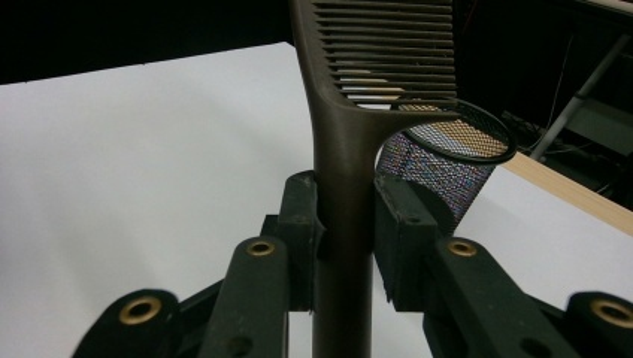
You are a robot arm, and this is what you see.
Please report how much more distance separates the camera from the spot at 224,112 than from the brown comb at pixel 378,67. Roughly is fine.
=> 0.29 m
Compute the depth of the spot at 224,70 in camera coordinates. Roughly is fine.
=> 0.46 m
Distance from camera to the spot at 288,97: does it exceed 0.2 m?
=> Yes
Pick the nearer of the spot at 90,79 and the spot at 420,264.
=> The spot at 420,264
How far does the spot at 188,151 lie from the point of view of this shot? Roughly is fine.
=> 0.32 m
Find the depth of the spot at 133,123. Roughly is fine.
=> 0.34 m
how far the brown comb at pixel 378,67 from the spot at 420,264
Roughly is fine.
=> 0.05 m
